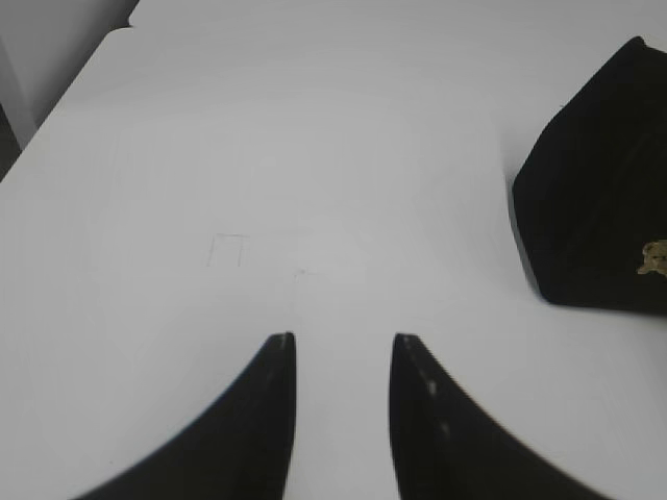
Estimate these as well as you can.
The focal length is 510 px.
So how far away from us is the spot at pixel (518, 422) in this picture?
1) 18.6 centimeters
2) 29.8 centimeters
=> 2) 29.8 centimeters
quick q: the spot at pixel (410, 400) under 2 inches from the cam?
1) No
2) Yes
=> 1) No
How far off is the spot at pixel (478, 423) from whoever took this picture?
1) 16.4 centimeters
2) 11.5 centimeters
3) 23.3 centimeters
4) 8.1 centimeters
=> 4) 8.1 centimeters
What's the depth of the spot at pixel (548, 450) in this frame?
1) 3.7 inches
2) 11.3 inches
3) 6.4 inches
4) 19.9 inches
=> 2) 11.3 inches
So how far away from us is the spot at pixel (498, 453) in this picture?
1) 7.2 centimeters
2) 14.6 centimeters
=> 1) 7.2 centimeters
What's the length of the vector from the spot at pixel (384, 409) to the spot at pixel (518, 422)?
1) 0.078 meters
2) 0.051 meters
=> 1) 0.078 meters
